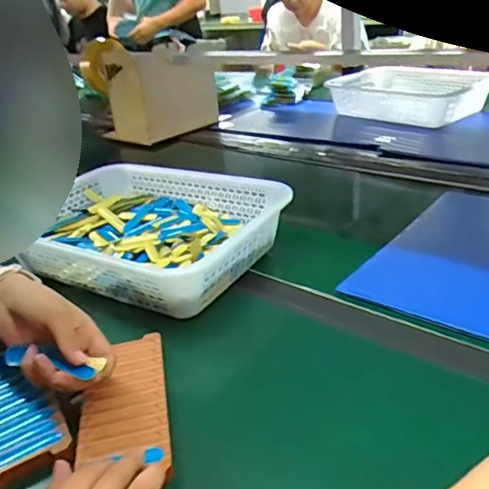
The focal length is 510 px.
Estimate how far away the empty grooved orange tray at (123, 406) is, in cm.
45.6
